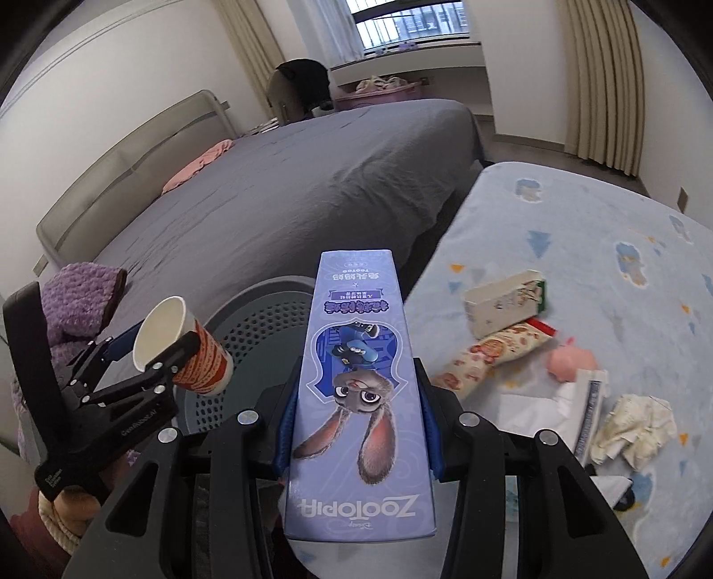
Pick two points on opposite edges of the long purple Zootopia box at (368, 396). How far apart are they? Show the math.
Real span ~ 4.3 cm
Edges: (298, 396), (419, 396)
Apparent span = 419 - 298 = 121 px
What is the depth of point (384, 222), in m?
0.605
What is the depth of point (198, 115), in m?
1.591
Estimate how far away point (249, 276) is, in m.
0.424
